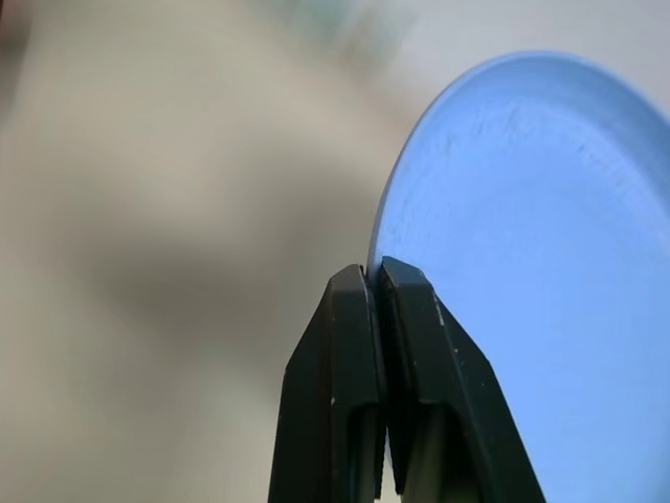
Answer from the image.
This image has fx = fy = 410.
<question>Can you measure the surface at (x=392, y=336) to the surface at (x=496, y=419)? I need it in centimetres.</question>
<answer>Roughly 2.1 centimetres.</answer>
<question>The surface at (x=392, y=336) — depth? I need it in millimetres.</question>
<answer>Somewhere near 74 millimetres.</answer>
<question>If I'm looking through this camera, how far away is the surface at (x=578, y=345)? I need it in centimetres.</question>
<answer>The camera is 14.2 centimetres from the surface at (x=578, y=345).</answer>
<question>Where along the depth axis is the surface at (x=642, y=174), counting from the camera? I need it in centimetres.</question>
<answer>Roughly 17.8 centimetres from the viewpoint.</answer>
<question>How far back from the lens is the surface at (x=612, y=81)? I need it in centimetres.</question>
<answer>That's 16.1 centimetres.</answer>
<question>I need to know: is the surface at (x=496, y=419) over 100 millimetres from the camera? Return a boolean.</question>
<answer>false</answer>
